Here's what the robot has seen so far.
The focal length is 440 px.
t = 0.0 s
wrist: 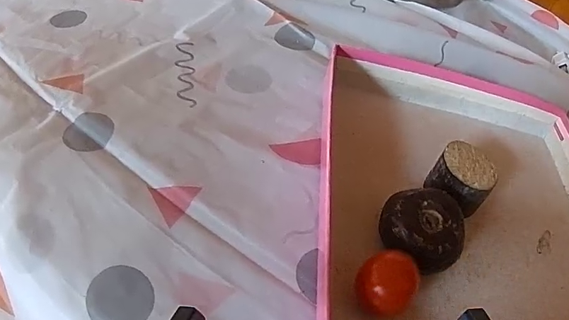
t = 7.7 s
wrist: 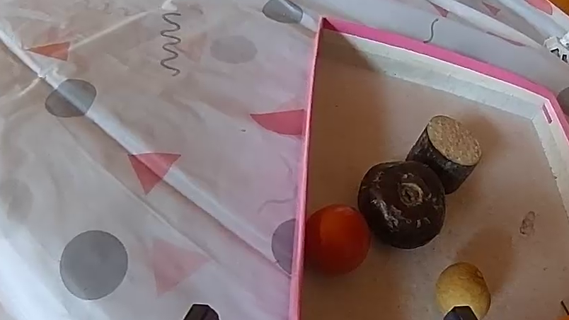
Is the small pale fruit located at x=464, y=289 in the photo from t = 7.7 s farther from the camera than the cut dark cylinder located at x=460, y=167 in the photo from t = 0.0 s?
No.
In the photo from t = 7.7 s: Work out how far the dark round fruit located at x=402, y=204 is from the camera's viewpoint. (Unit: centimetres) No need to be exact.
Roughly 19 cm.
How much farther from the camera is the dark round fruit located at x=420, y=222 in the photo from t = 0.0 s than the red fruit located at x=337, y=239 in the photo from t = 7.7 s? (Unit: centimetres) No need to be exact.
3 cm.
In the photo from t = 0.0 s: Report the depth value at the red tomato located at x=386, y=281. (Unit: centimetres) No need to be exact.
Roughly 17 cm.
